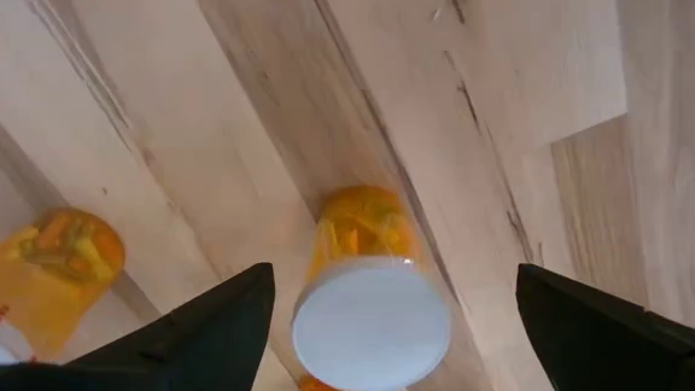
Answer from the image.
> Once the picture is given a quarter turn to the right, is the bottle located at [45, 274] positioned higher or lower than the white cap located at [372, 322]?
higher
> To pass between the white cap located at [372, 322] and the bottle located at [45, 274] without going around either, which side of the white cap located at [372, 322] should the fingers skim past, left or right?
left
